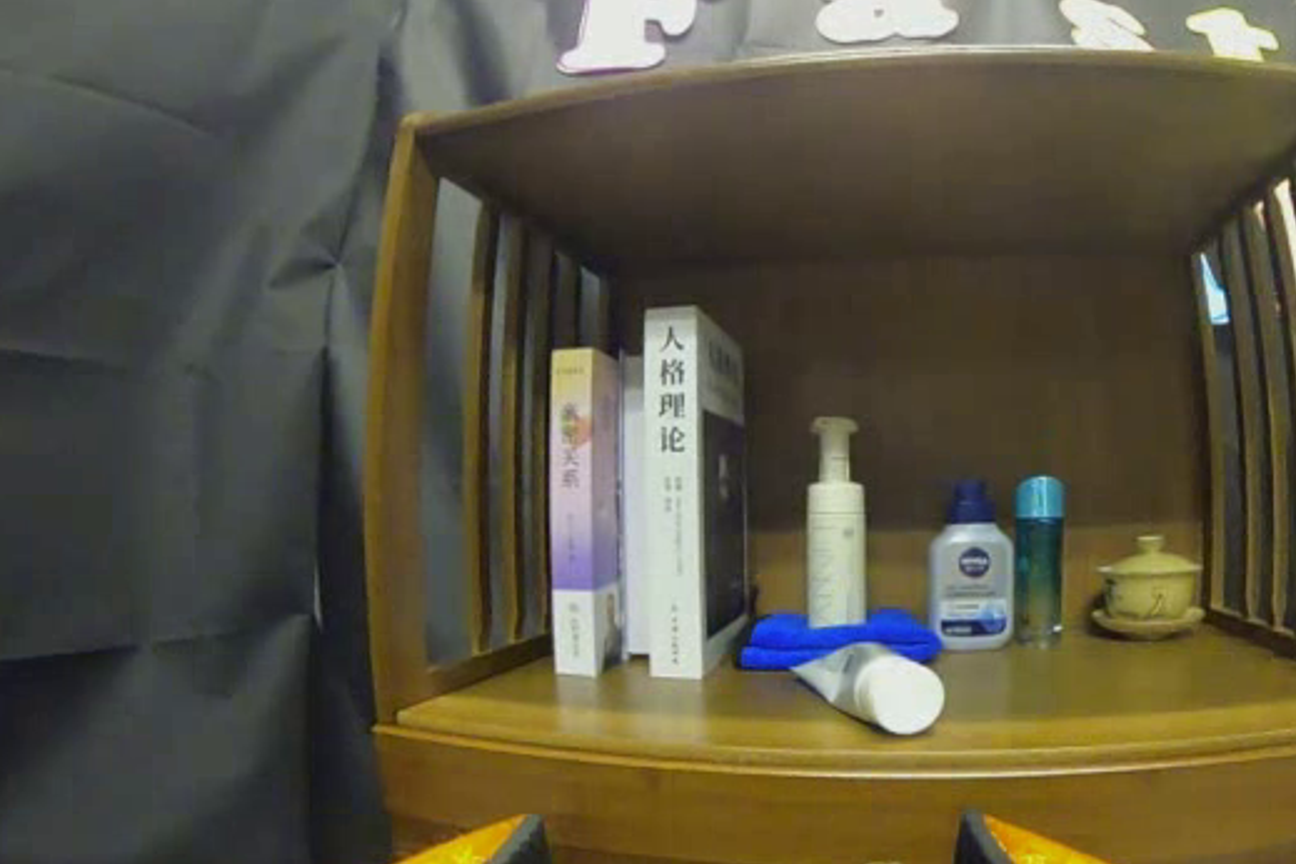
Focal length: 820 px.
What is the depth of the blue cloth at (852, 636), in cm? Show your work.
Actual size ≈ 12.7 cm
Endpoints: (741, 642), (933, 633)
Size in pixels = √((933 - 741)² + (642 - 633)²) = 192 px
Depth = focal length · actual size / size in pixels = 820 · 12.7 / 192 = 54.2 cm
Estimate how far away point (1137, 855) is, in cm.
31.6
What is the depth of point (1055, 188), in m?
0.507
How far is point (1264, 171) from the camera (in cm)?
43.3
